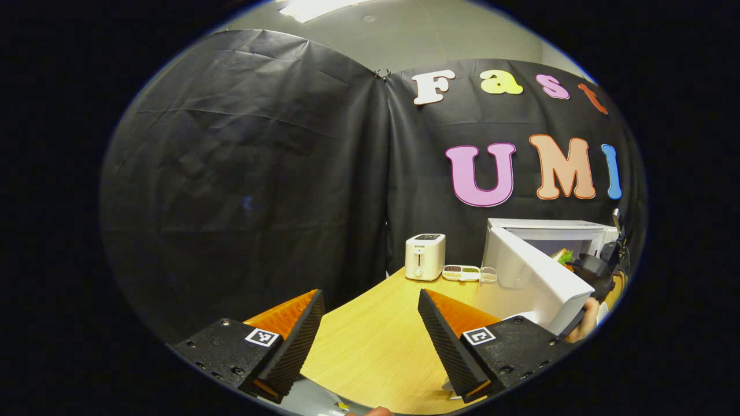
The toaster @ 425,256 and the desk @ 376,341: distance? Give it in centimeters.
The real-world distance between the toaster @ 425,256 and the desk @ 376,341 is approximately 36.8 centimeters.
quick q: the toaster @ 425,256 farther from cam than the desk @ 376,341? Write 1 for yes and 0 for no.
1
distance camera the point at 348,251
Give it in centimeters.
The distance from the camera to the point at 348,251 is 69.8 centimeters.
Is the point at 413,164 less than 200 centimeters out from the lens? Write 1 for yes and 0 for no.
1
